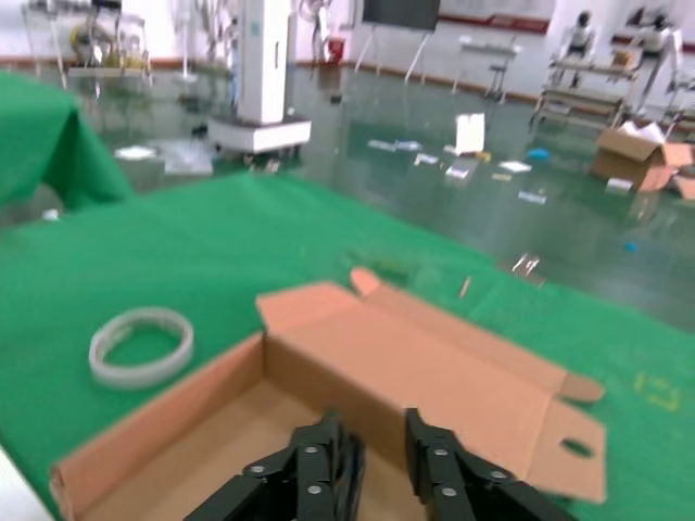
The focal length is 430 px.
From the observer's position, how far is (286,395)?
0.383 metres

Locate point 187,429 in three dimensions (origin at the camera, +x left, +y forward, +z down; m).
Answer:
(0.128, 0.334, 0.131)

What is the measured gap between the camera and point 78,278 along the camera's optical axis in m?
0.493

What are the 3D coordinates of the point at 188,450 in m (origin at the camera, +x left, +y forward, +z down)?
(0.124, 0.324, 0.144)

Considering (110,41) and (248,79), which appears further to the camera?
(110,41)

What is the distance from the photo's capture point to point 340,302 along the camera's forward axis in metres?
0.488

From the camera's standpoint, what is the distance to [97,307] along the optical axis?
45.4 centimetres

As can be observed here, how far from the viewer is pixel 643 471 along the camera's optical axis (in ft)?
1.174

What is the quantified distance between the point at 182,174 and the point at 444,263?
2.438m

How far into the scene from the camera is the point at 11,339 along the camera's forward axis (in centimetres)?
40.0

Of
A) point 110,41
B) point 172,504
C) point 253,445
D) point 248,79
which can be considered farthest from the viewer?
point 110,41

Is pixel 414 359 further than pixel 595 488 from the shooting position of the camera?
Yes

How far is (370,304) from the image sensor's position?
1.690 feet

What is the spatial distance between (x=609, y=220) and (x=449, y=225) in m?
1.309

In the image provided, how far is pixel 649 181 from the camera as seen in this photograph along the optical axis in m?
3.529

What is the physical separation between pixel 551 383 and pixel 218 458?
1.071 feet

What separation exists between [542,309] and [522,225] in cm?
240.0

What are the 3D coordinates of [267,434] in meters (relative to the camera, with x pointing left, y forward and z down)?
(0.067, 0.346, 0.140)

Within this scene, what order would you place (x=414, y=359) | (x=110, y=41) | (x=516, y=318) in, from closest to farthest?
(x=414, y=359) → (x=516, y=318) → (x=110, y=41)

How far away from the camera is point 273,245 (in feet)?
2.027

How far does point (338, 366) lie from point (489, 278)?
0.340 meters

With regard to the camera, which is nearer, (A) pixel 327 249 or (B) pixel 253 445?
(B) pixel 253 445

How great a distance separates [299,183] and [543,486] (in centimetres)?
68.3
